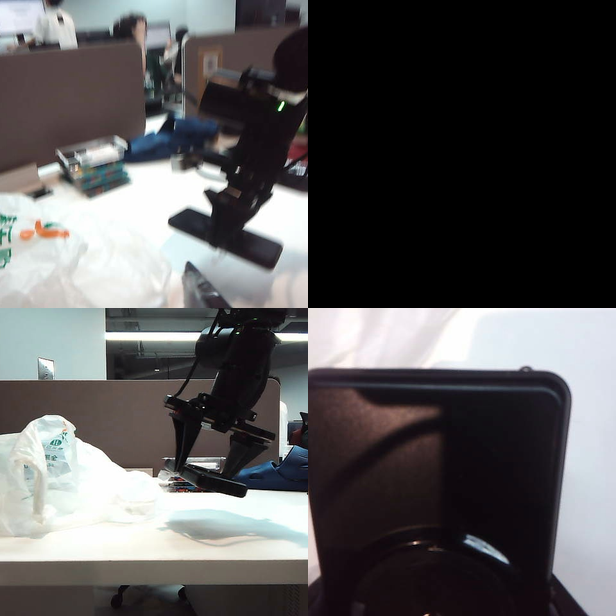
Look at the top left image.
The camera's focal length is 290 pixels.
the bag @ (x=33, y=257) along-axis distance ahead of gripper	15.4 centimetres
the held power bank @ (x=254, y=244) forward offset from the fingertips along the gripper's pointing direction	21.2 centimetres
the held power bank @ (x=254, y=244) left/right of gripper	Right
